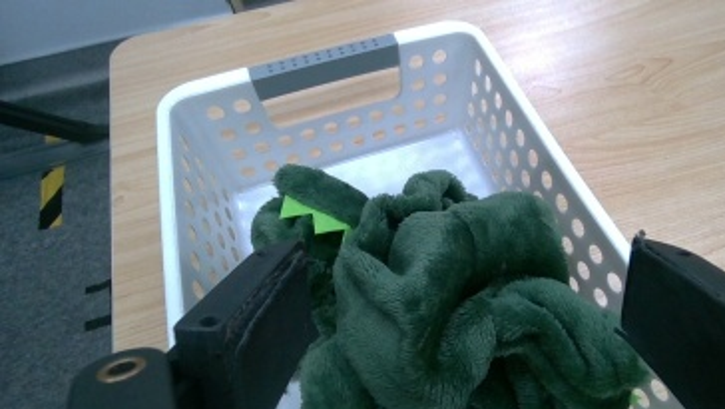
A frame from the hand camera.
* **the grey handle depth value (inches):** 9
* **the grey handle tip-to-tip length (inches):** 3
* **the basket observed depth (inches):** 11
